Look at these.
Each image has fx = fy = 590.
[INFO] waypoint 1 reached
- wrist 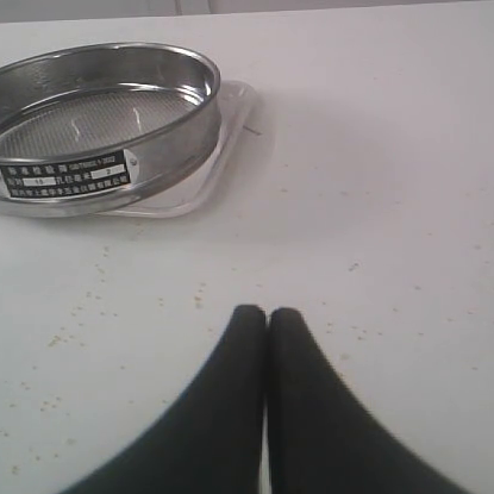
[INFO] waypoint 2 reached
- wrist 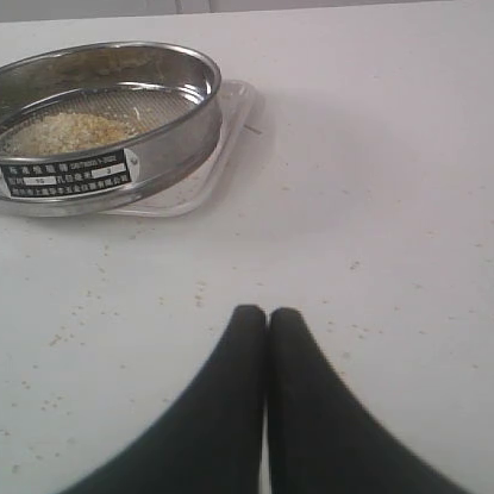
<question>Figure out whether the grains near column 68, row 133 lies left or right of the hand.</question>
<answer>left</answer>
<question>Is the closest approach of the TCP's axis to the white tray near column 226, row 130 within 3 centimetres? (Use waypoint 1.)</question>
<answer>no</answer>
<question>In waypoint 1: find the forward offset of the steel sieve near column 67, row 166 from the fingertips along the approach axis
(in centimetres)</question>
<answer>25.2</answer>
